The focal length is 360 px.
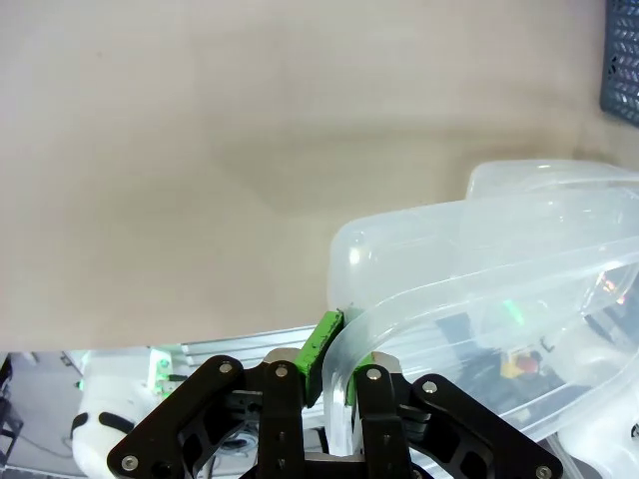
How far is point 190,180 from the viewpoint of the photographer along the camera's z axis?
31.9 centimetres

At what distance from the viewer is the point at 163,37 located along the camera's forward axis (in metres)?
0.250

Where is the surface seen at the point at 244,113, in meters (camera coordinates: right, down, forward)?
(-0.066, -0.115, 0.299)

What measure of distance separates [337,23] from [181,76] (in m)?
0.142

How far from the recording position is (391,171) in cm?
35.4

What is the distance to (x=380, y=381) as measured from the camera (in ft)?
0.348

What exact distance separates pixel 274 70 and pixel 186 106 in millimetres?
82

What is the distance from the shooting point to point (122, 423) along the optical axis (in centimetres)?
42.3

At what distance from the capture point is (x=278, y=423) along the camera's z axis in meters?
0.087

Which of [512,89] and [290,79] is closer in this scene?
[290,79]

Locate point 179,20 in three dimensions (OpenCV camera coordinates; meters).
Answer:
(-0.117, -0.187, 0.246)

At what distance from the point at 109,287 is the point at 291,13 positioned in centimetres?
33.7

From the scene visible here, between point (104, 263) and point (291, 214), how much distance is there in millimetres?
211

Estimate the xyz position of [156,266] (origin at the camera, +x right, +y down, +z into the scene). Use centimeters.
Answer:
(-17.3, 2.4, 35.8)

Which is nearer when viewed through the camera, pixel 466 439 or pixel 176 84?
pixel 466 439

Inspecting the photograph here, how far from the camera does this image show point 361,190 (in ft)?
1.178

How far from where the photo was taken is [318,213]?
0.363m

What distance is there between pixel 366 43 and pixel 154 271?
0.311 m

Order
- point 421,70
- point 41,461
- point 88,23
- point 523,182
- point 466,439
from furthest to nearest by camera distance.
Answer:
point 41,461
point 523,182
point 421,70
point 88,23
point 466,439

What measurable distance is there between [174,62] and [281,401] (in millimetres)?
284

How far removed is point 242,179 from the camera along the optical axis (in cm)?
33.0

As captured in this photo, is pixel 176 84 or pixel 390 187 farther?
pixel 390 187

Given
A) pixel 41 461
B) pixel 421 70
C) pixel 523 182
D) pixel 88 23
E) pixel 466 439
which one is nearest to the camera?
pixel 466 439
